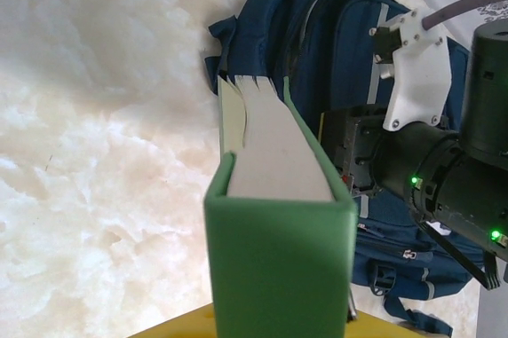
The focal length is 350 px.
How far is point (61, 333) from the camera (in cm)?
23.2
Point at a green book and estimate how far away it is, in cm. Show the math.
Pixel: (281, 216)
Opposite edges: (207, 237), (354, 237)
Size in the image = 354 - 207 = 147 px
Real size ≈ 1.9 cm
Distance = focal length * real size / size in the image = 350 * 1.9 / 147 = 4.5 cm
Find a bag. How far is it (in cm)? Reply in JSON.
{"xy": [300, 29], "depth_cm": 28.6}
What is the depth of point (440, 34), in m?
0.227
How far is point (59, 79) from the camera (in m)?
0.232
